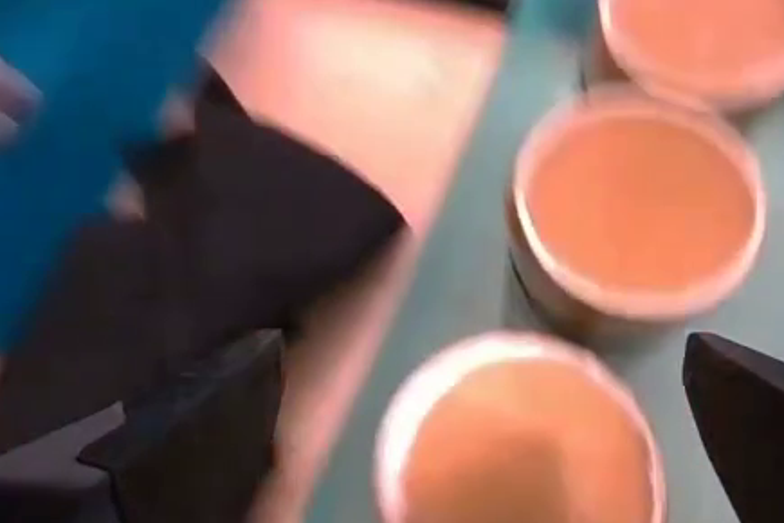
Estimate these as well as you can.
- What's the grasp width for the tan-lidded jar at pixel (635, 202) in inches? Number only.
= 2.3
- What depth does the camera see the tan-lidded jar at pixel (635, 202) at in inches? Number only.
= 5.3
